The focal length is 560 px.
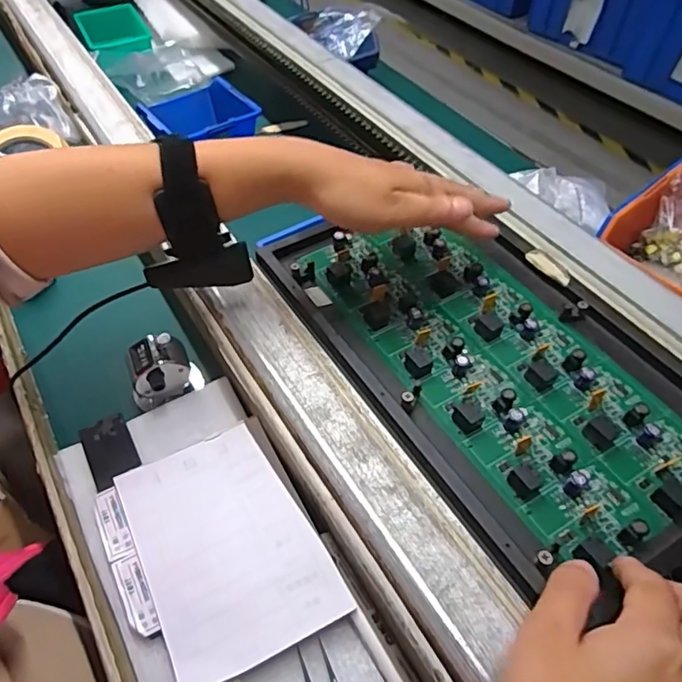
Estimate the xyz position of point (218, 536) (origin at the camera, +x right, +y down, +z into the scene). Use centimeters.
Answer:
(-7.8, 12.4, 34.2)

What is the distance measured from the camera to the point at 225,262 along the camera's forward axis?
14.43 inches

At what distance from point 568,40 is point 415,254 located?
7.303ft

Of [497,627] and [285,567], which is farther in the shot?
[285,567]

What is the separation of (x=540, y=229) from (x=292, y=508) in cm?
30.6

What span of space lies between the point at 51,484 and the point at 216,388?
0.433 ft

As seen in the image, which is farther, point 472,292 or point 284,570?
point 472,292

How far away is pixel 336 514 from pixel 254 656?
0.088m

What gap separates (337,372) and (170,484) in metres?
0.134

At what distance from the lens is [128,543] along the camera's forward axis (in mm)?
339

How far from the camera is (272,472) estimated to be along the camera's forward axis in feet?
1.213

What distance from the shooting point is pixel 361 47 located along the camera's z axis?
81.8cm

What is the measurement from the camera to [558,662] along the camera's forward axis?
8.60 inches

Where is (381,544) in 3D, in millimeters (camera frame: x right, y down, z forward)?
(20, 109, 297)

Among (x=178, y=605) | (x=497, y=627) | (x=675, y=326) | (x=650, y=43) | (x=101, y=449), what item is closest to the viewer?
(x=497, y=627)

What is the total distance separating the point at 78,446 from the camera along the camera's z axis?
0.391m

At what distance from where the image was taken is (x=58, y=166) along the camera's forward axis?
0.310m

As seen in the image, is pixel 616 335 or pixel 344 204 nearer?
pixel 344 204

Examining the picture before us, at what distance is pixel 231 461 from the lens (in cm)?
37.3

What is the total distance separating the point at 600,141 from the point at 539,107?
311 mm

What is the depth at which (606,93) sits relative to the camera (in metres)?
2.192

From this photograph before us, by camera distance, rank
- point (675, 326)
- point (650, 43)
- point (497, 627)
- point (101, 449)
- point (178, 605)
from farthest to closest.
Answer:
point (650, 43) > point (675, 326) > point (101, 449) > point (178, 605) > point (497, 627)

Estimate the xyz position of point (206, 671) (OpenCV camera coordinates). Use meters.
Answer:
(-0.073, 0.178, 0.290)
